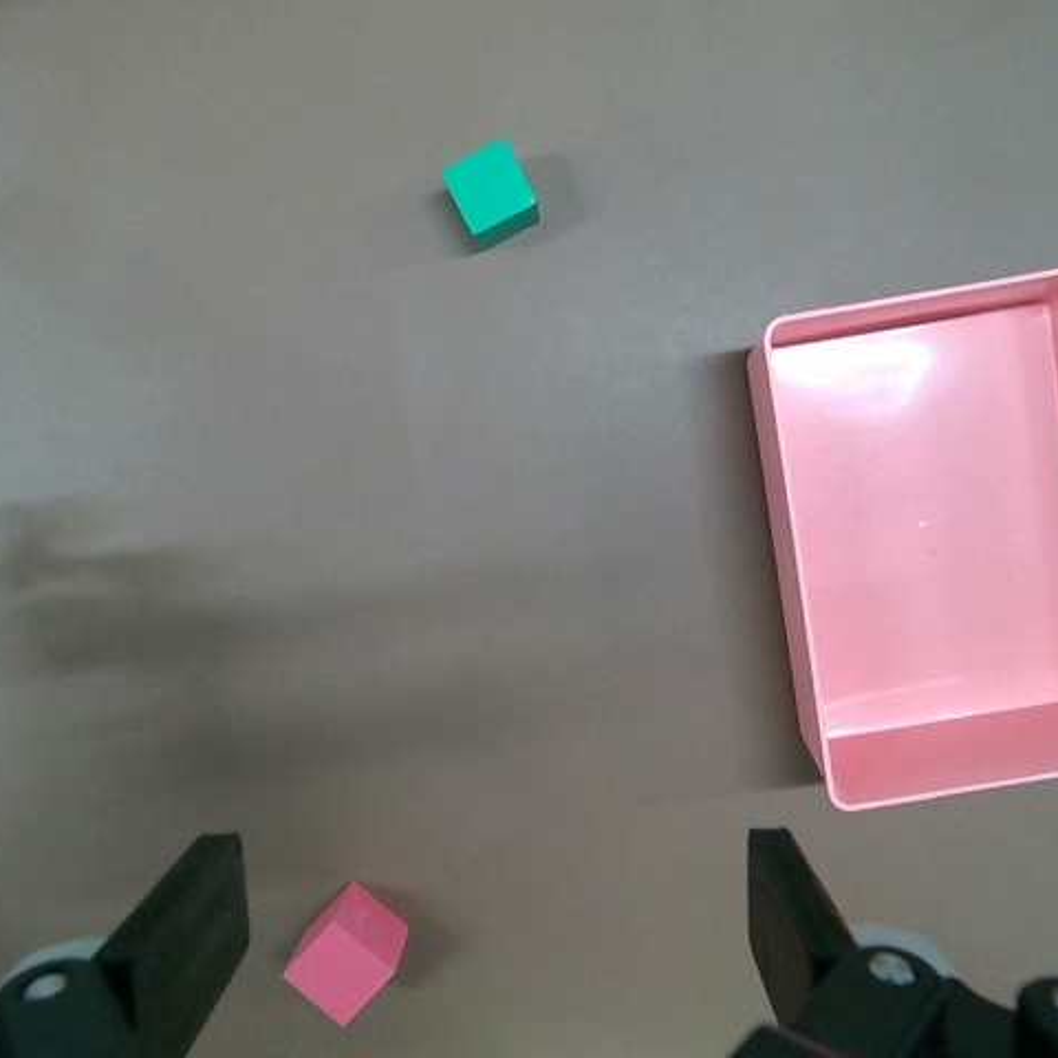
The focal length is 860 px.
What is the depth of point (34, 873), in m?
0.67
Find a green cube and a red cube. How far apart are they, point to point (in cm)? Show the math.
Green cube: at (492, 186), depth ~ 56.1 cm
Red cube: at (344, 951), depth ~ 61.6 cm
Gap in the image plane ~ 54.4 cm
Depth gap = 61.6 - 56.1 = 5.5 cm
Distance = sqrt(gap in the image plane**2 + depth gap**2) = sqrt(54.4**2 + 5.5**2) = 54.7 cm
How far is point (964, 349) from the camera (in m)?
0.62
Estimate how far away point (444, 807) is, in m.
0.66
